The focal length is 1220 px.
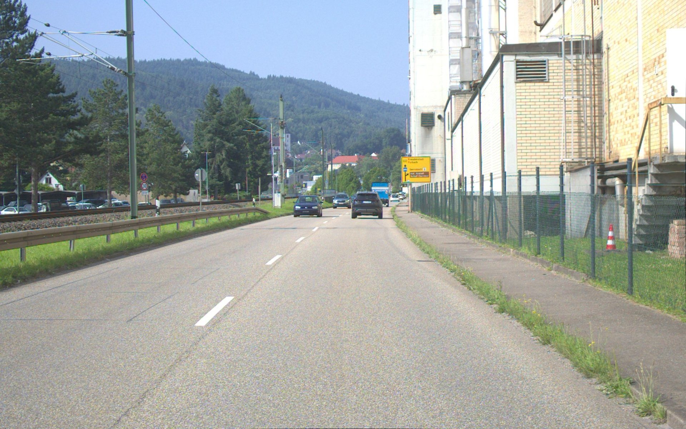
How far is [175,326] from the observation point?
14.2 m

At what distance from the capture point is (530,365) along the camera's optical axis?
444 inches

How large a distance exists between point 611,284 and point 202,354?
8.75 metres

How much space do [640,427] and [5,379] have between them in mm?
5169

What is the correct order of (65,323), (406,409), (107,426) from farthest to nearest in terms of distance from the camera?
(65,323), (406,409), (107,426)

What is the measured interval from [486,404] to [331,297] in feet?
30.7

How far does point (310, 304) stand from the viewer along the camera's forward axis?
17.2 m

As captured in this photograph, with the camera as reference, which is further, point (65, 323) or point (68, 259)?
point (68, 259)

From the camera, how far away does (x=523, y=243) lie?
100 feet

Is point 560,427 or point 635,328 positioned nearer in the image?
point 560,427

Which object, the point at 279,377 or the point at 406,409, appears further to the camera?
the point at 279,377

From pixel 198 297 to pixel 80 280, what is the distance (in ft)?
13.4

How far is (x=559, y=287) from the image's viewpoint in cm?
1913

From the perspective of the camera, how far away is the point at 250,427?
8.19 meters

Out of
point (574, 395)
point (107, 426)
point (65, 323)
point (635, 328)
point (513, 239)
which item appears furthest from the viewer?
point (513, 239)

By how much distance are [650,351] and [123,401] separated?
5.11 m

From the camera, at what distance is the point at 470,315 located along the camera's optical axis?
1581cm

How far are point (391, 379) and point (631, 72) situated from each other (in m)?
20.8

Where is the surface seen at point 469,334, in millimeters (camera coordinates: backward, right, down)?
(-13805, 1448, 1387)

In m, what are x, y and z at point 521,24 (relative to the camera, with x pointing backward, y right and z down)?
(-51.53, 7.60, -7.77)

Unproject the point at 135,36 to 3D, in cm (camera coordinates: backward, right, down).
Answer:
(-4989, -836, -703)

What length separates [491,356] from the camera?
11916mm

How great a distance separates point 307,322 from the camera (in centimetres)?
1477
